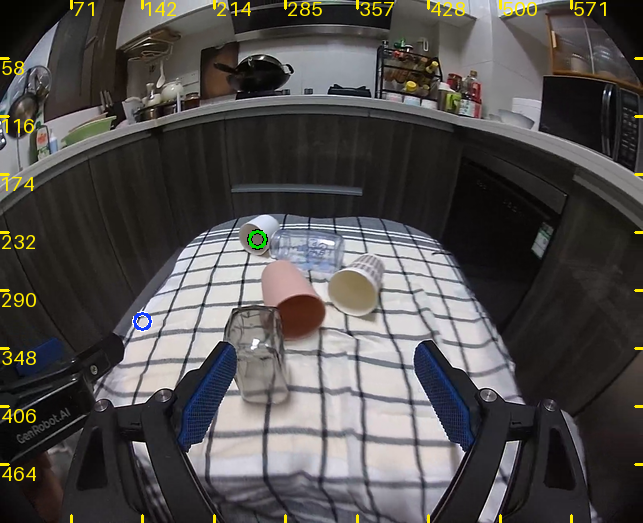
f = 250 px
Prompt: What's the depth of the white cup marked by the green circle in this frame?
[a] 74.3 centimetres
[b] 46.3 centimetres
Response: [b] 46.3 centimetres

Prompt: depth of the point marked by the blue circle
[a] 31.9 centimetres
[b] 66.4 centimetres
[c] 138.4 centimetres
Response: [a] 31.9 centimetres

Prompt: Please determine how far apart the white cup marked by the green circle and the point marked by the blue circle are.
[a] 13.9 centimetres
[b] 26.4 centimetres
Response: [b] 26.4 centimetres

